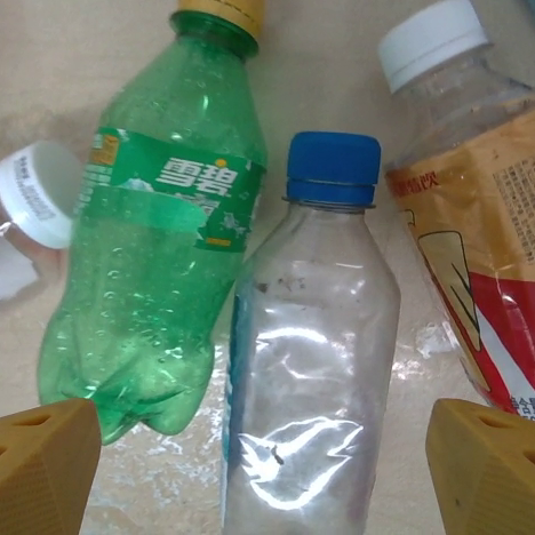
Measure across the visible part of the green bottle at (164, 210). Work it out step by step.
Actual span ≈ 5.4 cm
Edge pixels: (83, 189), (248, 232)
Span in the image = √((248 − 83)² + (232 − 189)²) = 171 px
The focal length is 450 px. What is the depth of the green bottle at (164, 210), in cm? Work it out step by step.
Depth = focal length × actual span ÷ span in the image = 450 × 5.4 ÷ 171 = 14.2 cm
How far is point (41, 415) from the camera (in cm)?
8.3
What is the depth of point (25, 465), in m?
0.068
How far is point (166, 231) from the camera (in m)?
0.140
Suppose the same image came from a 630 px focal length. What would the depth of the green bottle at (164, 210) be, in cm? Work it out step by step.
Depth = focal length × actual span ÷ span in the image = 630 × 5.4 ÷ 171 = 19.9 cm
